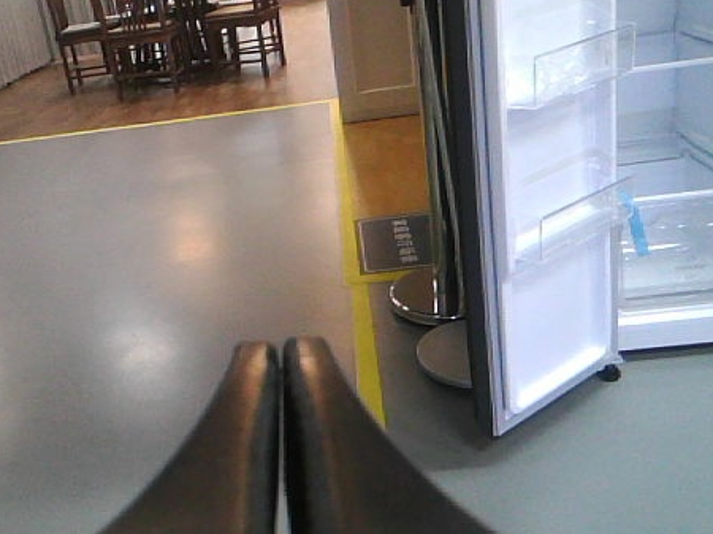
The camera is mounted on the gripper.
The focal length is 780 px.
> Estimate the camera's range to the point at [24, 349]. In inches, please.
85.0 inches
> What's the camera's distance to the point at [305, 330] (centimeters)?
207.5 centimeters
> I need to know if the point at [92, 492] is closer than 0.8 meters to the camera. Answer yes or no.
No
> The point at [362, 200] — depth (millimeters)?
2931 millimeters
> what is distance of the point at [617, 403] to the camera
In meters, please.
1.660 meters
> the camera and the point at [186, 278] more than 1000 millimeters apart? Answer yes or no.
Yes
